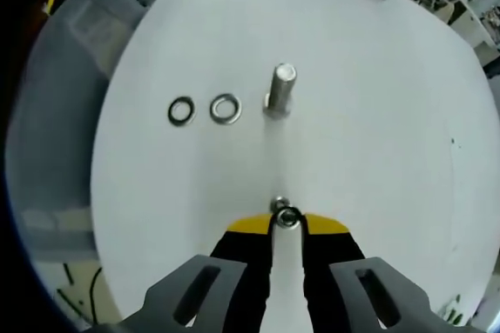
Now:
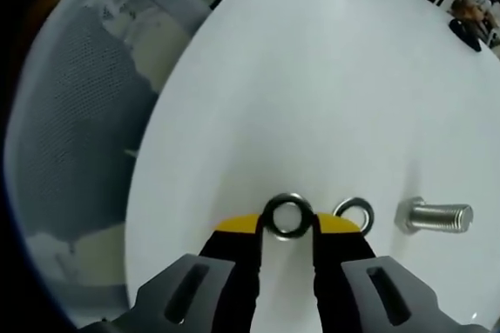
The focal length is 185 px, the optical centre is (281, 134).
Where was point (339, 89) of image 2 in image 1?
[219, 37]
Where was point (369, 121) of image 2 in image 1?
[239, 49]
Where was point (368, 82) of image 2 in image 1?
[242, 28]
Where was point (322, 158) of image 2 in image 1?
[205, 75]
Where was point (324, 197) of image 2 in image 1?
[206, 97]
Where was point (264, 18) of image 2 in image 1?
[179, 8]
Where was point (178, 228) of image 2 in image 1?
[124, 141]
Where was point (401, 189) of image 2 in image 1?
[266, 86]
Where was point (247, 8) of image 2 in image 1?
[169, 4]
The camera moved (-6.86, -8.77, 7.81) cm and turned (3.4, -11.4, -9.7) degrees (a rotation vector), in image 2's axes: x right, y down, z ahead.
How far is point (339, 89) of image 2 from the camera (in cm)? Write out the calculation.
Same point in image 1: (219, 37)
Lens distortion: too large to triangulate
Depth by eye ≈ 15.6 cm
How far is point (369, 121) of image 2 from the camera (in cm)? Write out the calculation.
Same point in image 1: (239, 49)
Lens distortion: too large to triangulate
Depth by eye ≈ 14.7 cm
